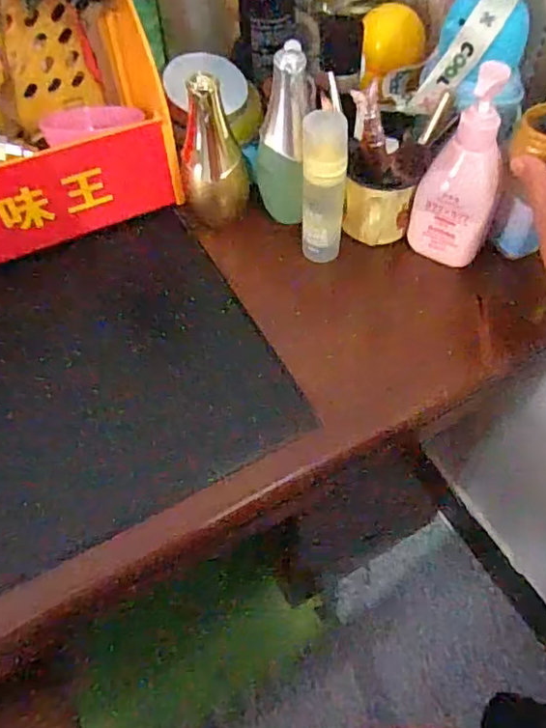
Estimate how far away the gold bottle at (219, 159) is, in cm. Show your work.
Opposite edges: (194, 73), (224, 224)
Physical size ~ 13.2 cm
Size in the image = sqrt((224 - 194)**2 + (224 - 73)**2) = 154 px
Focal length ~ 590 px
Distance from the camera = focal length * physical size / size in the image = 590 * 13.2 / 154 = 50.6 cm
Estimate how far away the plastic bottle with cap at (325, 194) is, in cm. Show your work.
Opposite edges: (325, 107), (324, 263)
Physical size ~ 13.1 cm
Size in the image = sqrt((325 - 324)**2 + (263 - 107)**2) = 156 px
Distance from the camera = focal length * physical size / size in the image = 590 * 13.1 / 156 = 49.5 cm
